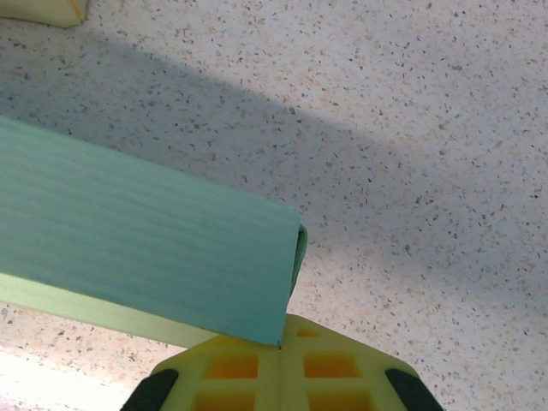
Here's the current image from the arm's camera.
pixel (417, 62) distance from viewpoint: 22.2 cm
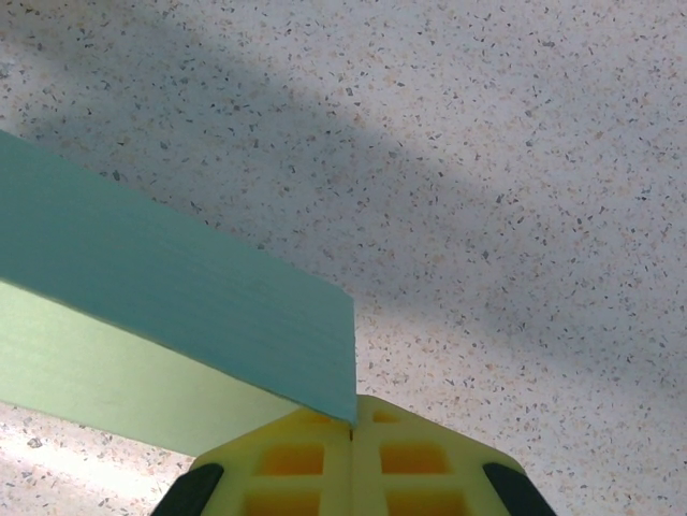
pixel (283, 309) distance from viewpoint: 8.8 cm
